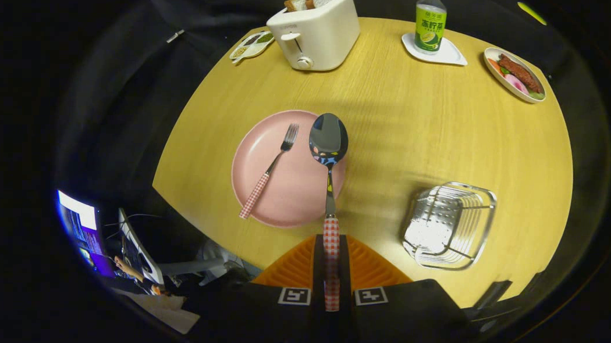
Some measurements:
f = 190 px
From where this photo was taken, how far away is the small dish @ 252,45?
(A) 918 mm
(B) 473 mm
B
From where this photo was taken, how far away is the pink plate @ 299,191?
(A) 152 mm
(B) 573 mm
(C) 296 mm
C
From where this photo was taken, how far away is the spot at 359,112?
(A) 538 mm
(B) 301 mm
(C) 961 mm
B
From where this photo was taken, how far away is the fork @ 270,170?
(A) 314 mm
(B) 158 mm
A
From where this photo was taken, how far away is the spoon @ 329,142?
(A) 276 mm
(B) 180 mm
B
From where this photo was taken, how far away is the white toaster @ 314,32?
(A) 676 mm
(B) 235 mm
(C) 139 mm
(D) 399 mm
B
From where the camera stands, is the spot at 347,204 or the spot at 215,254 closer?
(A) the spot at 215,254
(B) the spot at 347,204
B
